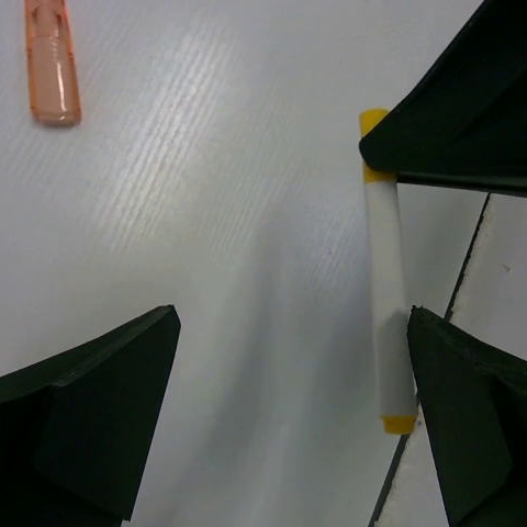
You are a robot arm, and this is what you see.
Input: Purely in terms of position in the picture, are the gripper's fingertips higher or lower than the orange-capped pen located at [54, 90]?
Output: lower
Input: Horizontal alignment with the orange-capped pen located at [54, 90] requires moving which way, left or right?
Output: left
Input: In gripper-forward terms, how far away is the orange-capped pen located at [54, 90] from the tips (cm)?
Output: approx. 16.5cm
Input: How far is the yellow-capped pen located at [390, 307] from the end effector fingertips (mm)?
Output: approx. 38mm
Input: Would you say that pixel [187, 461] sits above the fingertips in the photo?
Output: no
